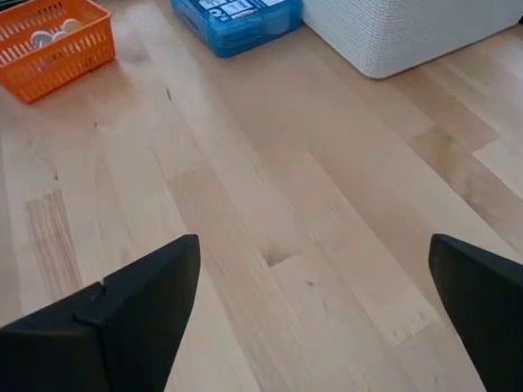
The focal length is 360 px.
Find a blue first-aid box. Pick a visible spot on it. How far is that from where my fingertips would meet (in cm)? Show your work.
Where the fingertips would meet: at (320, 252), depth ≈ 10.9 cm
Blue first-aid box: at (237, 12), depth ≈ 44.8 cm
Forward = object depth − fingertip depth = 44.8 − 10.9 = 33.9 cm
Right of the fingertips ≈ -7.0 cm
Down from the fingertips ≈ -24.0 cm
Straight-line distance = √(forward² + right² + down²) = √(33.9² + (-7.0)² + (-24.0)²) = 42.1 cm
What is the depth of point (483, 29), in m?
0.456
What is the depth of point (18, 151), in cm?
37.8
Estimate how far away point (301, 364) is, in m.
0.253
